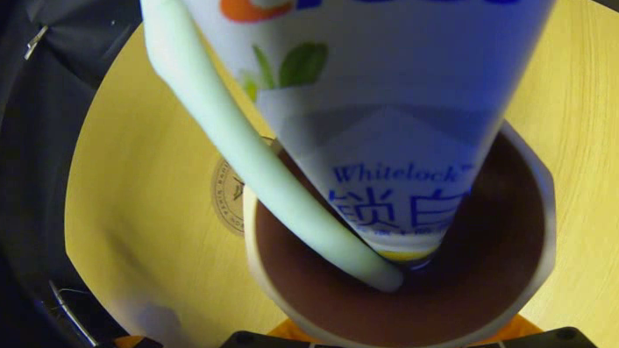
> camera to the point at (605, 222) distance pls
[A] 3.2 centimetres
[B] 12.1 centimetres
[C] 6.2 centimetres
[B]
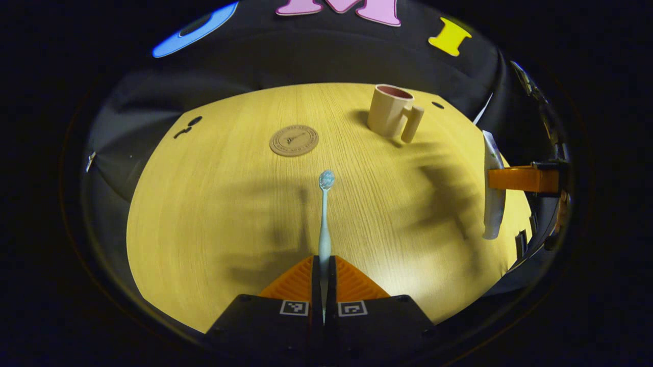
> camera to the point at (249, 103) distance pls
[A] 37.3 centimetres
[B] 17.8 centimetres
[A]
